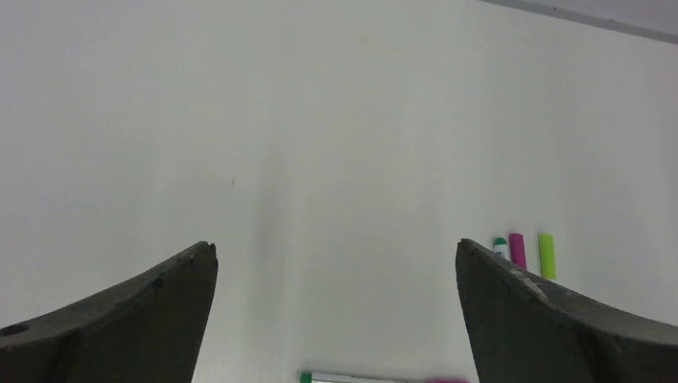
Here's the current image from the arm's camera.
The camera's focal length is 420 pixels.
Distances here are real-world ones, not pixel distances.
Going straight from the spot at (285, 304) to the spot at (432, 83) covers 26.0 centimeters.
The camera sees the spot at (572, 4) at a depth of 50.0 centimeters.
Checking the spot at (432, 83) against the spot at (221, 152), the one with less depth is the spot at (221, 152).
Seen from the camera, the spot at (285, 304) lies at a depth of 32.7 centimeters.
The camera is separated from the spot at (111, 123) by 34.6 centimeters.
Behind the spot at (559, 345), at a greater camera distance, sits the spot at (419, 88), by 34.0 centimeters.
